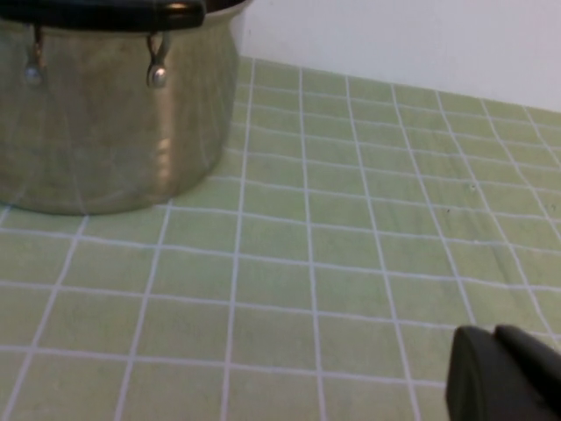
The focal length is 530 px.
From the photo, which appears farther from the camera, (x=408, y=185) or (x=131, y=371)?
(x=408, y=185)

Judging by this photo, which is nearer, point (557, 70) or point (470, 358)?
point (470, 358)

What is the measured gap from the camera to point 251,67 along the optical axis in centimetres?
54.0

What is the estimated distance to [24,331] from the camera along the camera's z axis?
0.267m

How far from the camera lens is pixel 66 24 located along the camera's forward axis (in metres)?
0.228

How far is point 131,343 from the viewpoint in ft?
0.896

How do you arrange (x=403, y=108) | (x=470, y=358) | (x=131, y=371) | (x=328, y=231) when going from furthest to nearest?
(x=403, y=108), (x=328, y=231), (x=131, y=371), (x=470, y=358)

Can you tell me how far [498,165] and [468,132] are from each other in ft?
0.179

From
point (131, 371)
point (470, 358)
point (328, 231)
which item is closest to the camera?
point (470, 358)

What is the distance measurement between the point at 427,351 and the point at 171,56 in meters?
0.215

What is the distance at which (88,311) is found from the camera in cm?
28.2

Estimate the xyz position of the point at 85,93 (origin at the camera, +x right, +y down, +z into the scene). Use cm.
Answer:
(-9.9, -6.6, 27.5)

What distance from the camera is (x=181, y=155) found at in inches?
13.44

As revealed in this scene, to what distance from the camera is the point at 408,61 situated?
1.838ft

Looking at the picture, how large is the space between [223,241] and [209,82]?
9.9 cm

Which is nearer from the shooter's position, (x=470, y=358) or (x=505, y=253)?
(x=470, y=358)

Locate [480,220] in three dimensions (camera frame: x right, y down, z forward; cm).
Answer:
(15.5, -0.1, 41.1)

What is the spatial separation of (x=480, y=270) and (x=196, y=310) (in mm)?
197

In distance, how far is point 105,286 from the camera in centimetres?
29.7

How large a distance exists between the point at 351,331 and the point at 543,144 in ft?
1.125

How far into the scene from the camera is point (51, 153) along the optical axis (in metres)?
0.298

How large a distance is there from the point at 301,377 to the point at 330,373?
0.053ft

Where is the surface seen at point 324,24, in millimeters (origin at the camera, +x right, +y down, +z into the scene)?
(46, -198, 536)
